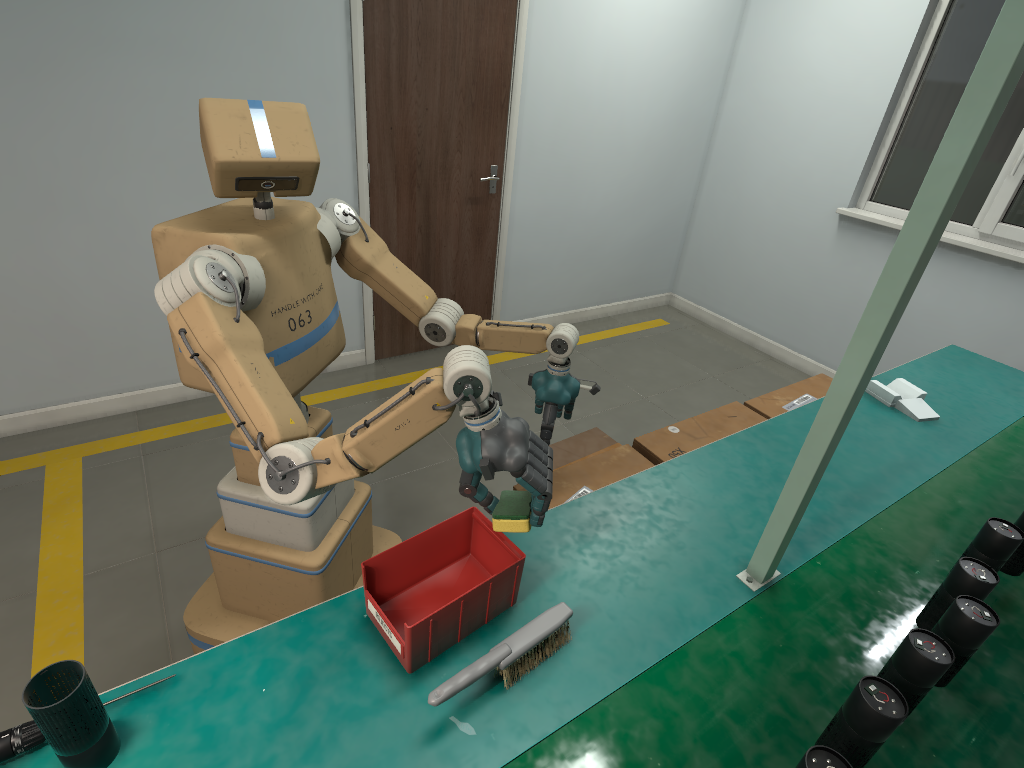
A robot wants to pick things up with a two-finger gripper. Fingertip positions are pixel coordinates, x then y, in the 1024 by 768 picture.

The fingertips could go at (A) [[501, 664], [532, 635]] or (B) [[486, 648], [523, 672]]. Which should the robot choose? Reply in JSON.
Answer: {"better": "B", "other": "too_narrow"}

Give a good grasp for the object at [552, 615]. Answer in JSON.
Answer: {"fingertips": [[512, 630], [517, 675]]}

